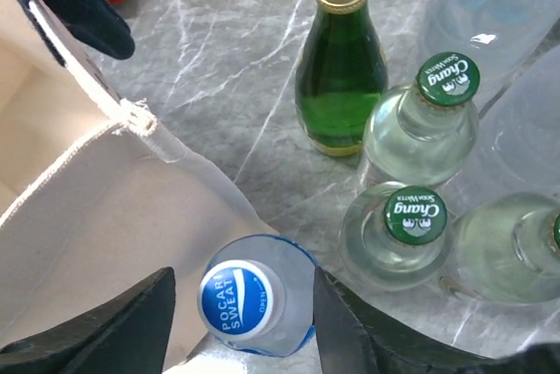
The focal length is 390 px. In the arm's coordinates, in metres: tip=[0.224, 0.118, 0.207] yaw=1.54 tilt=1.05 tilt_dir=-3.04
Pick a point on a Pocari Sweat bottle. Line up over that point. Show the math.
Pocari Sweat bottle: at (239, 301)
Spot straight below the gripper: (241, 278)
Offset right in the picture ≈ 0.000 m
Offset up in the picture ≈ -0.008 m
Picture right, in the arm's axes = (cos(yaw), sin(yaw)) = (cos(1.54), sin(1.54)) = (0.031, 1.000)
Picture up, in the arm's axes = (-sin(yaw), cos(yaw)) = (-1.000, 0.031)
Move = offset right × picture right + offset up × picture up = 0.000 × (0.031, 1.000) + (-0.008) × (-1.000, 0.031) = (0.008, 0.000) m
Target = tip + move = (0.224, 0.118) + (0.008, 0.000) = (0.232, 0.118) m
Length of the move = √(0.008² + 0.000²) = 0.008 m
Already lined up (within 0.02 m)? 0.008 < 0.02, so yes
